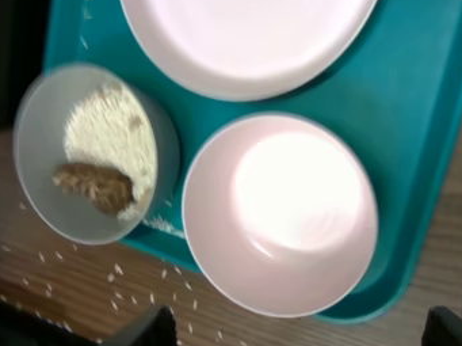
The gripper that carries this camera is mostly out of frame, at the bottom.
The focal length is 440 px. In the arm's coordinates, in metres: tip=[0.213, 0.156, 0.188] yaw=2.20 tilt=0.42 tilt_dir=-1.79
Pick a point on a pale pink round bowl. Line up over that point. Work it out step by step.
Pale pink round bowl: at (281, 217)
Going straight down, the gripper lands at: (376, 201)
Gap right in the image ≈ -0.066 m
Gap up in the image ≈ -0.023 m
Image right, in the arm's axes = (cos(yaw), sin(yaw)) = (cos(2.20), sin(2.20)) = (-0.589, 0.808)
Image up, in the arm's axes = (-sin(yaw), cos(yaw)) = (-0.808, -0.589)
Move = gap right * image right + gap up * image up = -0.066 * (-0.589, 0.808) + (-0.023) * (-0.808, -0.589) = (0.057, -0.040) m
Goal = tip + move = (0.213, 0.156) + (0.057, -0.040) = (0.270, 0.116) m
Length of the move = sqrt(0.057^2 + (-0.040)^2) = 0.070 m
Lined up to begin with (within 0.02 m)? 0.070 >= 0.02, so no
